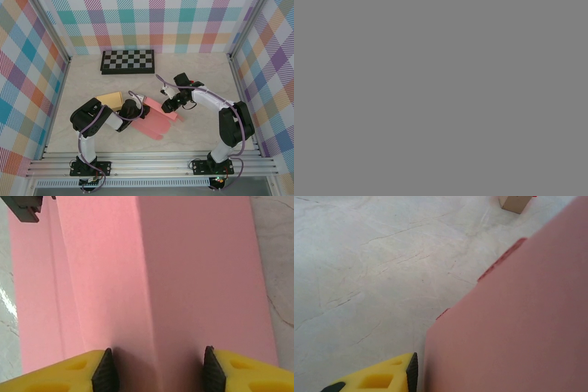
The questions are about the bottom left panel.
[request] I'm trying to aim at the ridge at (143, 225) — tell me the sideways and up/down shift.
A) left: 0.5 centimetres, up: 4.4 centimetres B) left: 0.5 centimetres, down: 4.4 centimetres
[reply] A
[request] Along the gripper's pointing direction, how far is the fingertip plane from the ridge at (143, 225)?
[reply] 0.9 centimetres.
